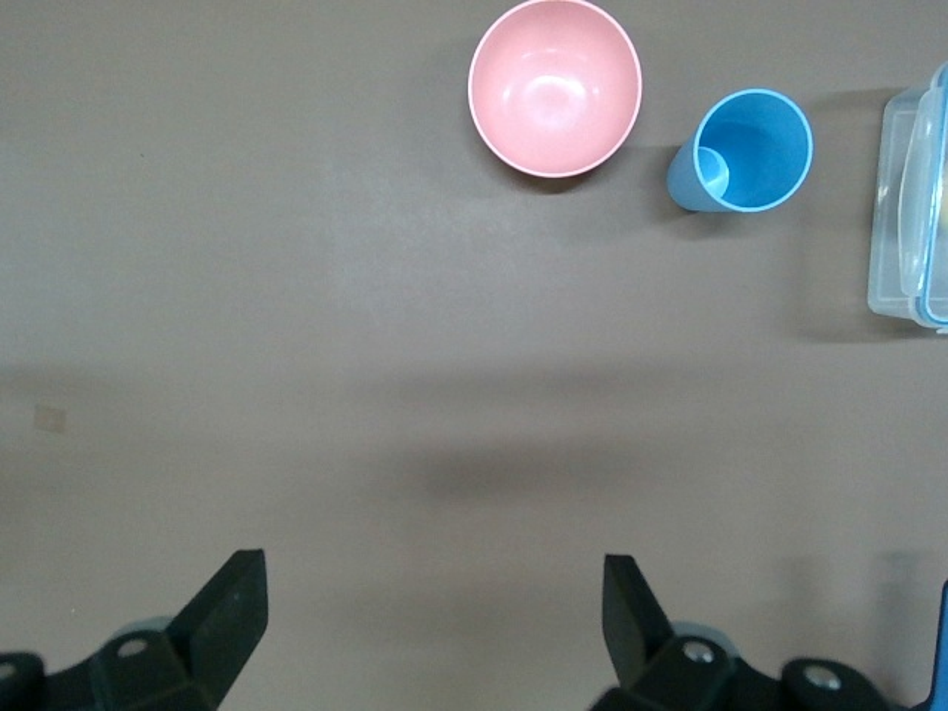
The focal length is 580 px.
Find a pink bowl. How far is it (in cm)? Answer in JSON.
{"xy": [554, 80], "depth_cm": 47.9}
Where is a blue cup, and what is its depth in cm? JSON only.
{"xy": [745, 159], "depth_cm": 46.9}
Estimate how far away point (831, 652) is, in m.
0.559
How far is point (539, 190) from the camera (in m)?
0.506
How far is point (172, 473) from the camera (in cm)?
54.2
